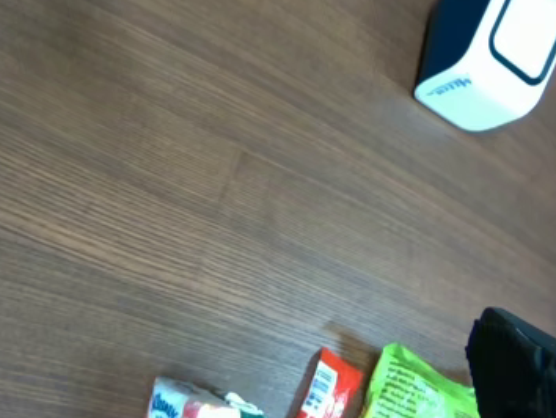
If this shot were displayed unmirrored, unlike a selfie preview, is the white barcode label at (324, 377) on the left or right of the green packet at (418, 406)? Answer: left
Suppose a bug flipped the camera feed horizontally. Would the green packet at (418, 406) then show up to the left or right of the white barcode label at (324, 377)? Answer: left
